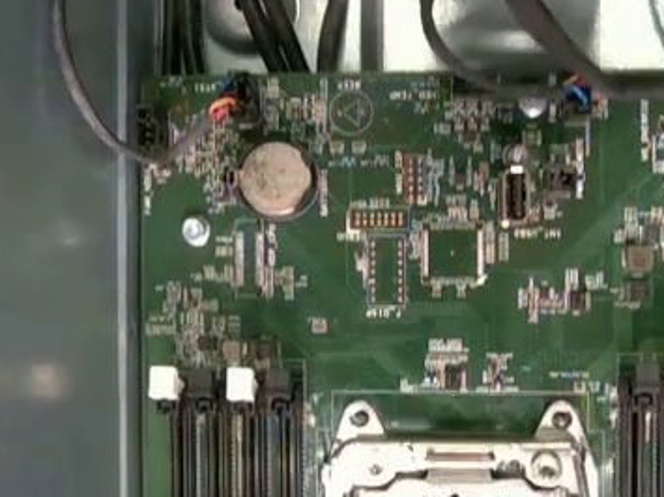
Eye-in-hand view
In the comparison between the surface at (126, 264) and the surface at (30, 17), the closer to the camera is the surface at (30, 17).
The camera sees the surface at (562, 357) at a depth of 20 centimetres.
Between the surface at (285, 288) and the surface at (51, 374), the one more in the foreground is the surface at (51, 374).
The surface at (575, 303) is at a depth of 20 centimetres.
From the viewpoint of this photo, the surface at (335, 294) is 21 centimetres away.
